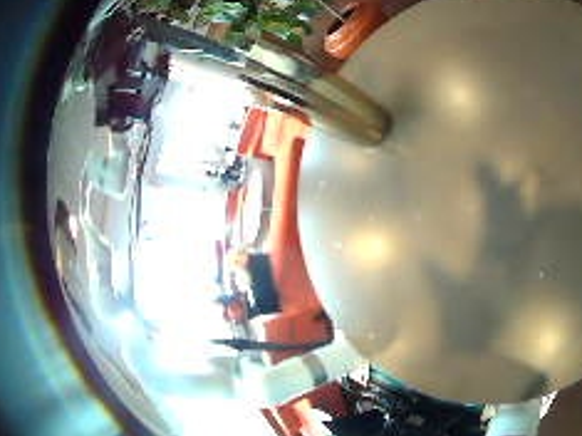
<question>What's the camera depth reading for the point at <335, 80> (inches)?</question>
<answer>9.2 in</answer>
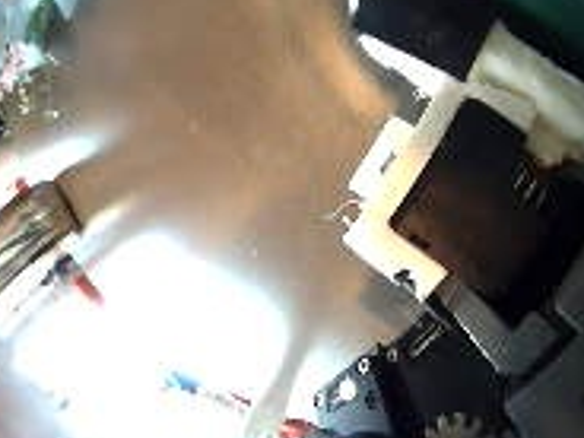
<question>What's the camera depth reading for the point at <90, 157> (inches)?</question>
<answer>5.4 in</answer>
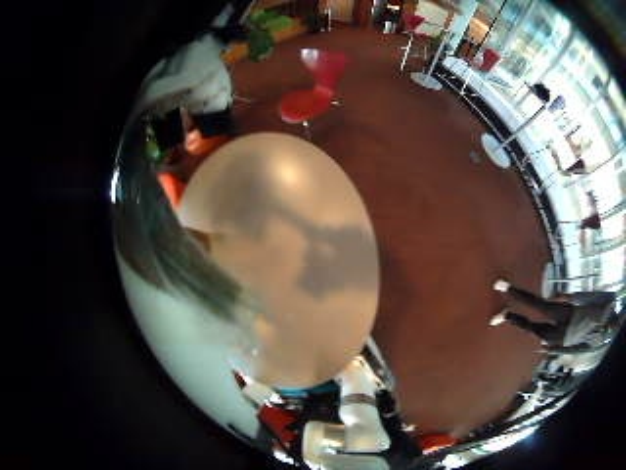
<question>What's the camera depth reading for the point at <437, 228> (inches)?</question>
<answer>49.0 in</answer>
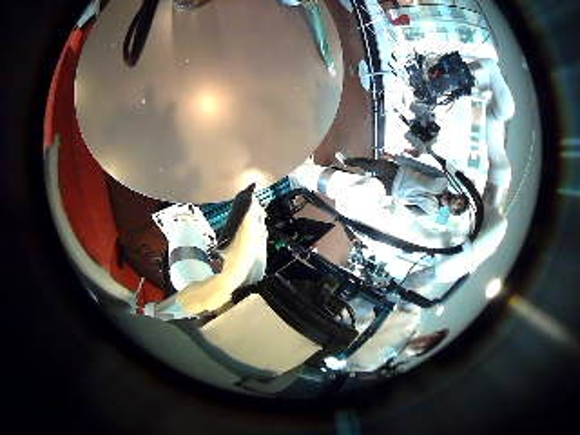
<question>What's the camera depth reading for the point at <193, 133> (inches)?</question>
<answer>9.3 in</answer>
